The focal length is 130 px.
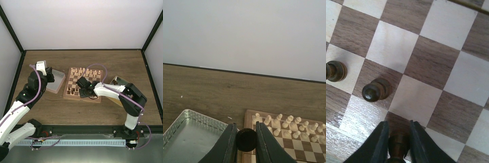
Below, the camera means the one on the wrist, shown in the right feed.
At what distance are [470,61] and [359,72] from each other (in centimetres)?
8.0

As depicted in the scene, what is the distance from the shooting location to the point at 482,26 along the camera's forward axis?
9.3cm

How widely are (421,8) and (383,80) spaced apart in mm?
57

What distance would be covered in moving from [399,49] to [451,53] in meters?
0.037

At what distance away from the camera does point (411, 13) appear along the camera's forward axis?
9.3 cm

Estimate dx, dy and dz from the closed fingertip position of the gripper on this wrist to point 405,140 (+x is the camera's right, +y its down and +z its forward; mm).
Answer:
(5, 7, -2)

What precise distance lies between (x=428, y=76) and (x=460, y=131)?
0.046 metres

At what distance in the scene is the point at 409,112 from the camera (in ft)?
0.323

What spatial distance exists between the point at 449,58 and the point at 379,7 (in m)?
0.062

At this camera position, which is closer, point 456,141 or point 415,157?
point 415,157

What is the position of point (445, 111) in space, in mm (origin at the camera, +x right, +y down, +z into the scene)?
(27, 21, 98)

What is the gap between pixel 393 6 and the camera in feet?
0.306

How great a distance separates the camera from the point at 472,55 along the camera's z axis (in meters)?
0.095

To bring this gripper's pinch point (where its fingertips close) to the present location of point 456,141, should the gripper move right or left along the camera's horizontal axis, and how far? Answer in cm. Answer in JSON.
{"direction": "right", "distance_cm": 4.2}

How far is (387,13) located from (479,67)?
7.5 centimetres

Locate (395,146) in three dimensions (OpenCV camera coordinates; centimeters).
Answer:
(-0.8, 4.2, 8.4)

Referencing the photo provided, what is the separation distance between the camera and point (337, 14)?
0.310ft

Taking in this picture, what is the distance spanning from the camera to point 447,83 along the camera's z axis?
0.096m

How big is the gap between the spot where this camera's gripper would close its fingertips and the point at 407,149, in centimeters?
1.4

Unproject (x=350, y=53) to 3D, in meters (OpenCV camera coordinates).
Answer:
(-0.043, -0.021, 0.096)

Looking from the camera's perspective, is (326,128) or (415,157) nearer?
(415,157)

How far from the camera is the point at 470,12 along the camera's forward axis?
93 millimetres

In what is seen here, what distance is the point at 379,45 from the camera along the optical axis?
9.5 centimetres
